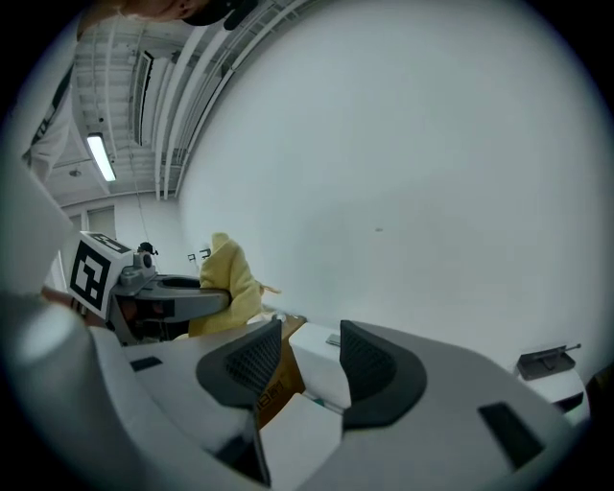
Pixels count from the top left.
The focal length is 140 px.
Q1. In the actual world, the tank at [317, 361] is how far from the cloth at [228, 278], in mm?
A1. About 427 millimeters.

Q2. In the actual world, point [185, 220] is how far from point [388, 272], in mm?
A2. About 3314 millimeters.

Q3. In the actual world, point [238, 291] is how far from point [367, 362], in mm?
A3. About 144 millimeters.

Q4. In the actual world, point [307, 264] is how far from point [383, 181], in mm?
A4. About 435 millimeters.

Q5. Estimate depth: the cloth at [228, 278]. Answer in mm.
A5. About 155 millimeters.

